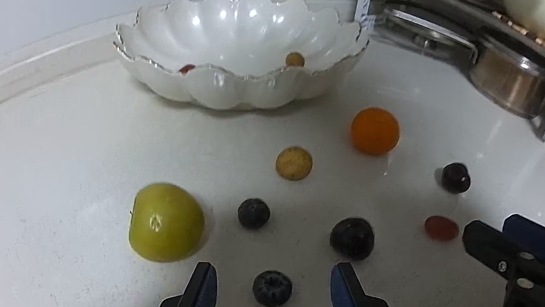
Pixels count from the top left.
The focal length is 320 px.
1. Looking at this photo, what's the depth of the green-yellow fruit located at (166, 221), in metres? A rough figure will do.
Approximately 0.17 metres.
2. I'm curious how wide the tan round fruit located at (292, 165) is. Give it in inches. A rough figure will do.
Approximately 1 inch.
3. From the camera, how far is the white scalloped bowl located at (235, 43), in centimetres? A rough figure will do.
Approximately 41 centimetres.
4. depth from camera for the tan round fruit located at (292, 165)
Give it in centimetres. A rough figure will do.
Approximately 24 centimetres.
